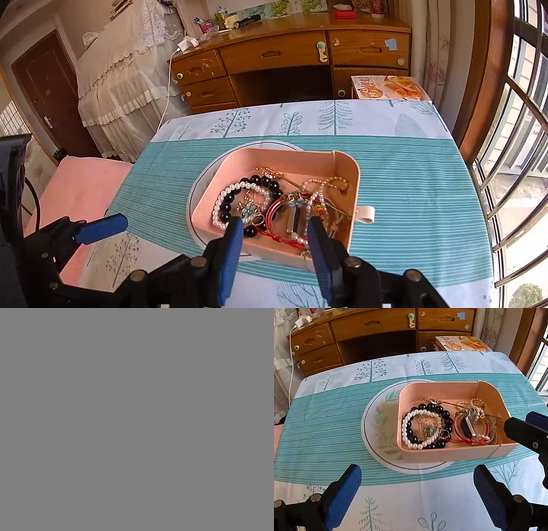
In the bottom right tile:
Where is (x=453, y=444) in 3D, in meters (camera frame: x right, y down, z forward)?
(0.065, 0.038, 0.230)

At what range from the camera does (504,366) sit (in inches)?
14.40

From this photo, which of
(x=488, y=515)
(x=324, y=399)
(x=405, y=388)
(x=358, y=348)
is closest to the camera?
(x=488, y=515)

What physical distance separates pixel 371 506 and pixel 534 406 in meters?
0.393

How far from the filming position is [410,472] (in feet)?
0.714

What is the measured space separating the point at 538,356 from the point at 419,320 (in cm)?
68.7

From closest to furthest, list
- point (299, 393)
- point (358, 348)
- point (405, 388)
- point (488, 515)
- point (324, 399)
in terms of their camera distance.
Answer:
point (488, 515), point (405, 388), point (324, 399), point (299, 393), point (358, 348)

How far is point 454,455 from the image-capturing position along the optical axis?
0.660 ft

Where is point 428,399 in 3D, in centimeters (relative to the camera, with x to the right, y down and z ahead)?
(3.2, -3.6, 27.6)

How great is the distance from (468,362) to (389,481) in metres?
0.346

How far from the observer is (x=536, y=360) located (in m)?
0.579

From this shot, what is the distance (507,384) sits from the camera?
319 mm

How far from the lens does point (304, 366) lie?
847mm

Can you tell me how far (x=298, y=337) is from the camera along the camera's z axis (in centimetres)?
65.7

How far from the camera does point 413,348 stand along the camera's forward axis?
942mm

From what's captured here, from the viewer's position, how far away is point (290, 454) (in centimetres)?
24.1

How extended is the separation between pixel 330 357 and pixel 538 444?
1074mm

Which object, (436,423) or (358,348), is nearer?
(436,423)

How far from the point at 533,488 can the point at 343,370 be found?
0.511 meters

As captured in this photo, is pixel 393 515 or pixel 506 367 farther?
pixel 506 367

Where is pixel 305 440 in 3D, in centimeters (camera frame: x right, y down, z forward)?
(-21.8, 4.0, 25.9)

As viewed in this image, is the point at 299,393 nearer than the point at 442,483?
No

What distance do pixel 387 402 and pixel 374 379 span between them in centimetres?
8.5
